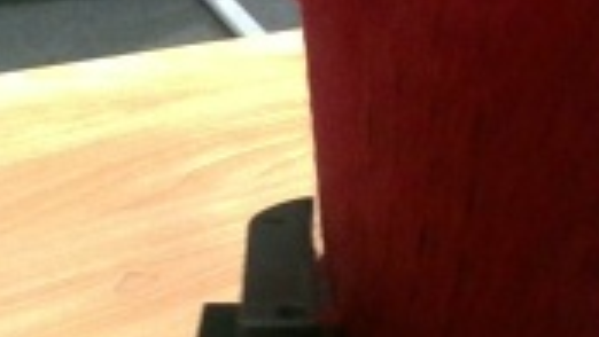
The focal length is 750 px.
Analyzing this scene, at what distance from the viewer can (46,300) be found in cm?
31.6

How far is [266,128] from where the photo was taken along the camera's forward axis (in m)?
0.451

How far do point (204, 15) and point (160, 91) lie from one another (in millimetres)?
1498

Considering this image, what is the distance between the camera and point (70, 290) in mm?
323

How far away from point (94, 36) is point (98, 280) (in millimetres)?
1507

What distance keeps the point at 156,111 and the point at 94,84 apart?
4.7cm

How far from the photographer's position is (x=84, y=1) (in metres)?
1.868

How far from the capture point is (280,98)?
48.2cm

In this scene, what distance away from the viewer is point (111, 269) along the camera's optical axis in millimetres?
338

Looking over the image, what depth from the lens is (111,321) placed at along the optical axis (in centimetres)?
31.3

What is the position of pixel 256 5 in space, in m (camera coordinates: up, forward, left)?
(0.423, 2.004, 0.114)

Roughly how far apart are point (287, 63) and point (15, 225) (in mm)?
232

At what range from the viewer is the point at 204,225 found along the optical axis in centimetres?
37.3

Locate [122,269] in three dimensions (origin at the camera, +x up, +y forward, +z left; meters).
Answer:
(-0.047, 0.339, 0.081)

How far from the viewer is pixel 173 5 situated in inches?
76.22

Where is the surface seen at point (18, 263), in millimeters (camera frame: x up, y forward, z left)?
(-43, 331, 126)
